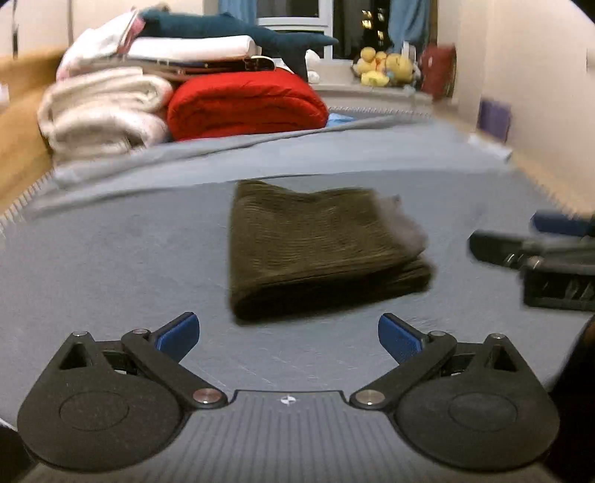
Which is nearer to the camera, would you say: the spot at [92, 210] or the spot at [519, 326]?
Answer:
The spot at [519, 326], by the look of it.
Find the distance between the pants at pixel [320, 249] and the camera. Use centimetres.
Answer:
Looks like 41.3 cm.
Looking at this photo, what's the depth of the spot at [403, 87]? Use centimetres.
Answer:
It's roughly 142.4 cm from the lens.
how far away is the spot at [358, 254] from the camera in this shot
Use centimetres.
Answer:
The depth is 38.9 cm.
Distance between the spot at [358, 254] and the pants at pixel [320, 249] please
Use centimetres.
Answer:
That's roughly 5.7 cm.
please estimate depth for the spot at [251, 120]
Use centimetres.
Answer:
Around 92.3 cm.
